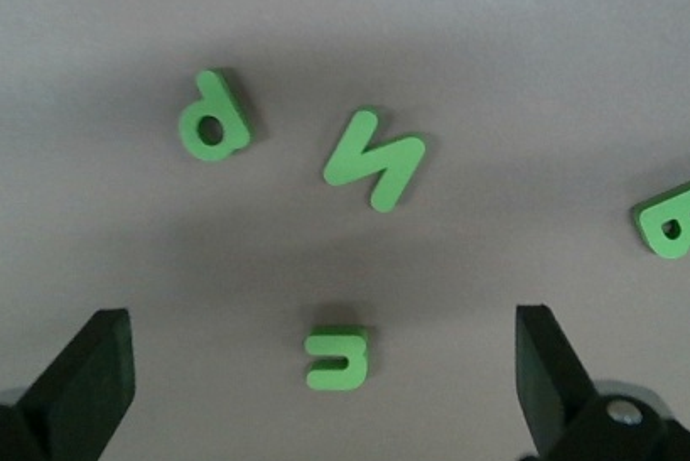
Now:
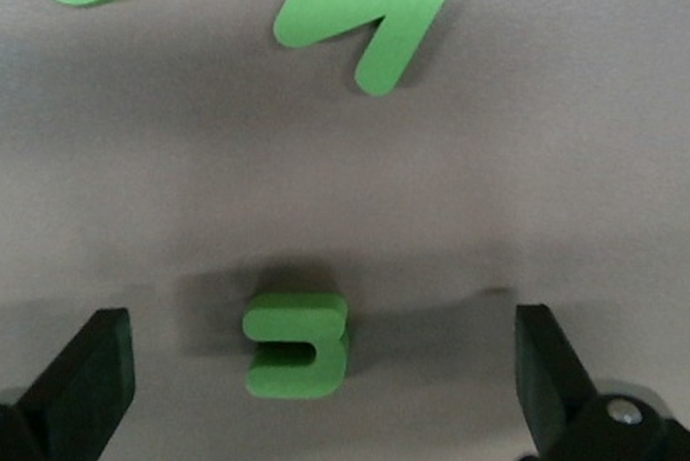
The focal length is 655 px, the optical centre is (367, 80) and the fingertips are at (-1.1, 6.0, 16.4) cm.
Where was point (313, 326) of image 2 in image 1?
[347, 346]
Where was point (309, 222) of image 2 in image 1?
[344, 283]
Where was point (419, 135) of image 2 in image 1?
[408, 233]
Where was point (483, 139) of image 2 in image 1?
[447, 235]
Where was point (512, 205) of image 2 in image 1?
[465, 273]
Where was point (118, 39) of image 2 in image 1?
[233, 180]
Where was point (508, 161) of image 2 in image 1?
[462, 248]
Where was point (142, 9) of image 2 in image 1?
[247, 164]
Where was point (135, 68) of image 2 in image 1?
[242, 196]
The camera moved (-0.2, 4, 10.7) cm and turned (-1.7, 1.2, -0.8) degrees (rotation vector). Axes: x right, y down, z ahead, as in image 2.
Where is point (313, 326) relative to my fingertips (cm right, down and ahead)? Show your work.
Same point in image 1: (347, 346)
Lens distortion: small
With the camera's turn undone = (347, 346) rotated by (1.7, -1.2, 0.8) degrees = (330, 323)
Parallax in x = 330 − 313 = 17 px
Pixels from centre = 330 − 367 = -37 px
Depth = (focal length × move right − pixels from centre × move ahead) / parallax = (655 × (-0.2) − (-37) × 10.7) / 17 = (-131 − (-395.9)) / 17 = 264.9 / 17 = 15.6 cm
Right of the camera = (x − centre x) × depth / focal length = (313 − 367) × 15.6 / 655 = -1.3 cm
Down from the camera = (y − centre y) × depth / focal length = (326 − 80) × 15.6 / 655 = 5.9 cm
Offset = (right, down, depth) − fingertips = (-1.3, 5.9, 15.6) − (-1.1, 6.0, 16.4) = (-0.2, -0.1, -0.8) cm
Between the fingers? yes
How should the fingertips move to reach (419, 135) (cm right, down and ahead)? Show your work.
Same point in image 1: (408, 233)
Lens distortion: small
With the camera's turn undone = (408, 233) rotated by (1.7, -1.2, 0.8) degrees = (392, 213)
Parallax in y = 213 − 135 = 78 px
Pixels from centre = 213 − 80 = 133 px
Depth = (focal length × move down − pixels from centre × move ahead) / parallax = (655 × 4 − 133 × 10.7) / 78 = (2620 − 1423.1) / 78 = 1196.9 / 78 = 15.3 cm
Right of the camera = (x − centre x) × depth / focal length = (419 − 367) × 15.3 / 655 = 1.2 cm
Down from the camera = (y − centre y) × depth / focal length = (135 − 80) × 15.3 / 655 = 1.3 cm
Offset = (right, down, depth) − fingertips = (1.2, 1.3, 15.3) − (-1.1, 6.0, 16.4) = (2.3, -4.7, -1.1) cm
Between the fingers? no
